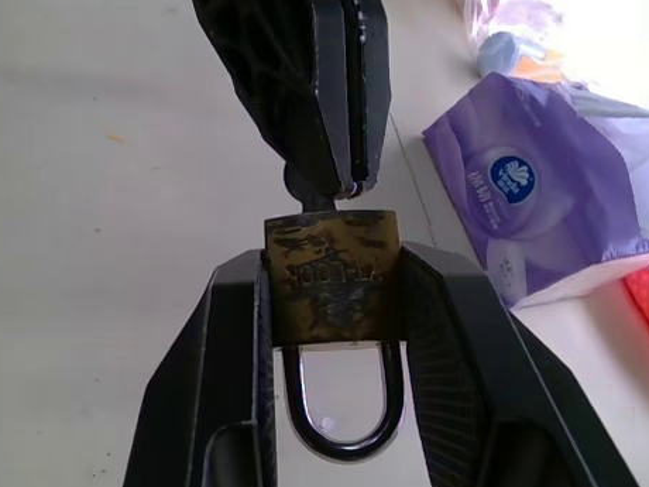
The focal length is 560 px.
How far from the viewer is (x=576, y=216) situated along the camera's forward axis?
0.276 metres

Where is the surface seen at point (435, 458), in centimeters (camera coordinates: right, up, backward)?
(1.5, -3.0, -7.8)

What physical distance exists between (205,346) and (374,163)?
0.057m

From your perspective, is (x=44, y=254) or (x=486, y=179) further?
(x=486, y=179)

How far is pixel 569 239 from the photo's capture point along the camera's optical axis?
0.909ft

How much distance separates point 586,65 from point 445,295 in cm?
43.8

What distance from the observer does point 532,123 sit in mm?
291

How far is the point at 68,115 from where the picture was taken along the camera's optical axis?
0.219m

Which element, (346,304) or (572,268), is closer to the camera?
(346,304)

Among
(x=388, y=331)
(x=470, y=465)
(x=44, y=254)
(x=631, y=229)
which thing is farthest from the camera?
(x=631, y=229)

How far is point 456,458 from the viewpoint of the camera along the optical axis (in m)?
0.069

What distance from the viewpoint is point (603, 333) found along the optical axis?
12.82 inches

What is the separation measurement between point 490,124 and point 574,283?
92 millimetres

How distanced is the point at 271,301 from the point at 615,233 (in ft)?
0.742

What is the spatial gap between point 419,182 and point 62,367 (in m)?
0.221

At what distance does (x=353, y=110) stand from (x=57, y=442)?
0.417ft

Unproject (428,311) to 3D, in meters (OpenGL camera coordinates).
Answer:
(0.015, -0.010, -0.081)

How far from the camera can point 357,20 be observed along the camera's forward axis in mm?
99

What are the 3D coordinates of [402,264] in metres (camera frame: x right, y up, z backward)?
(0.013, -0.004, -0.095)

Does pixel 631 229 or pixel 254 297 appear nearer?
pixel 254 297

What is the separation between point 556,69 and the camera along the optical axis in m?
0.425

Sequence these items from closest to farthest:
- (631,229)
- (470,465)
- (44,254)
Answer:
(470,465), (44,254), (631,229)

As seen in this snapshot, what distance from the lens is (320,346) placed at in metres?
0.096
